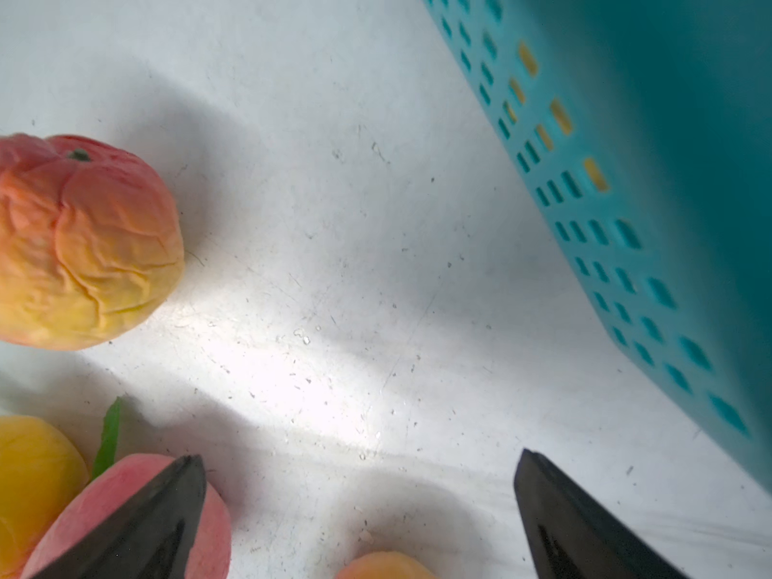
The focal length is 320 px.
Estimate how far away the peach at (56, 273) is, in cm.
9.8
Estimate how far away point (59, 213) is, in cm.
9.2
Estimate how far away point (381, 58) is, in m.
0.130
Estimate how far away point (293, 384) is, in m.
0.155
